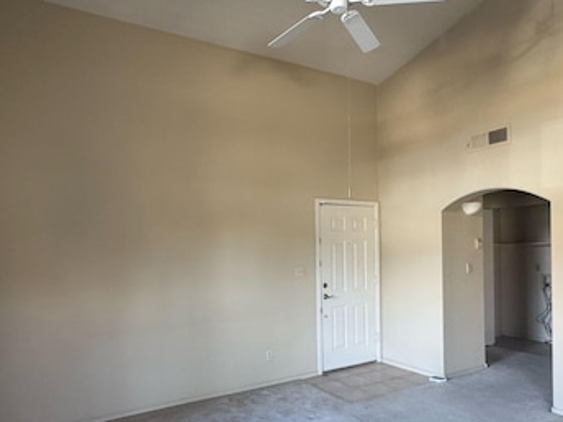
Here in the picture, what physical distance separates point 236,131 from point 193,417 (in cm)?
292

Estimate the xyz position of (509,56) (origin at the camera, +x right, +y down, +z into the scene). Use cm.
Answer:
(219, -147, 439)

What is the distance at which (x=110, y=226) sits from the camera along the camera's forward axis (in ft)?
12.2

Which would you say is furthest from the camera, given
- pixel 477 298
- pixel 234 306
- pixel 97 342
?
pixel 477 298

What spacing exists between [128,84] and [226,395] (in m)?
3.24

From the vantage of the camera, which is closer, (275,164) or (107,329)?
(107,329)

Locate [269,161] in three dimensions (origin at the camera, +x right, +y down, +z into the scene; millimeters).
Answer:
(-167, -539, 4796)

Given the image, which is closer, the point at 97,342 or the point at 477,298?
the point at 97,342

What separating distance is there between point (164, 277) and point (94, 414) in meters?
1.37

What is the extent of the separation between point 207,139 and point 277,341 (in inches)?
92.5

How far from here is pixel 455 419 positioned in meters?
3.65

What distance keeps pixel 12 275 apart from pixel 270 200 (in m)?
2.65

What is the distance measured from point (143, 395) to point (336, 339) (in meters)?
2.41

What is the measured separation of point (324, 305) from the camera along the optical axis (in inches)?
198

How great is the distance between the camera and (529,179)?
4.19 m

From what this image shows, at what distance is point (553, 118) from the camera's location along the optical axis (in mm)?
4033

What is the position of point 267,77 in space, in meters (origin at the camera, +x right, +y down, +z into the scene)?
(-0.19, -1.48, 4.88)

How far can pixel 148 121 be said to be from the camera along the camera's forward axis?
13.2 ft

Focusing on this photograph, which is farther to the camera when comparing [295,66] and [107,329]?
[295,66]

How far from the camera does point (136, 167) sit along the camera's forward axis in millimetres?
3896

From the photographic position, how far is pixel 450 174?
4.85m

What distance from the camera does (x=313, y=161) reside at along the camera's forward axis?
5.15 m

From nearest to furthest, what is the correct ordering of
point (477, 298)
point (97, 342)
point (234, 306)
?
point (97, 342)
point (234, 306)
point (477, 298)
